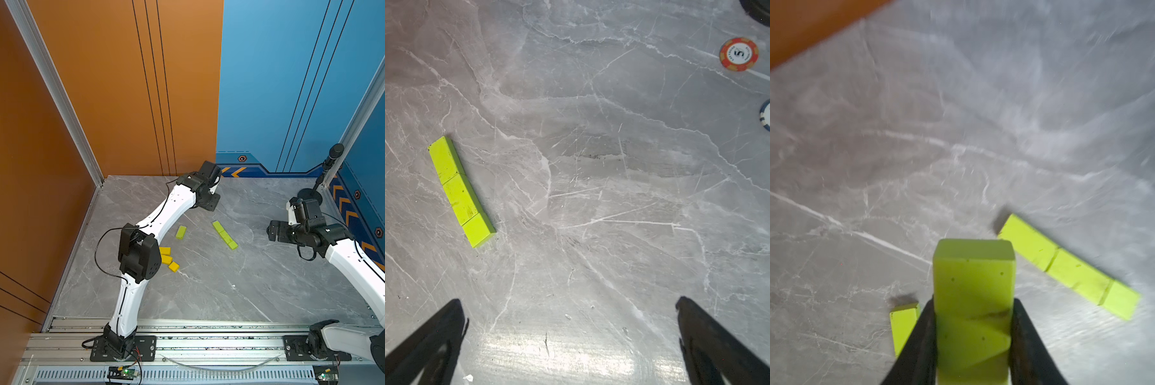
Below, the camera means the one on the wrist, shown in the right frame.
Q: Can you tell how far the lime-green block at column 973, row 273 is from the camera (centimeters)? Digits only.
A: 8.3
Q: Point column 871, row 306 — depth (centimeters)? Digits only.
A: 26.0
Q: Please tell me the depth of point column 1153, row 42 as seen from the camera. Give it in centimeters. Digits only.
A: 23.6
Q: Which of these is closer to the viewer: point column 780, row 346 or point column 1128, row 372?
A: point column 1128, row 372
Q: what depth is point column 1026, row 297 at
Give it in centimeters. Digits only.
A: 23.8
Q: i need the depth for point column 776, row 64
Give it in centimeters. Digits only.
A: 29.4
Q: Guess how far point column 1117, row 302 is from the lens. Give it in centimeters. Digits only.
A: 21.3
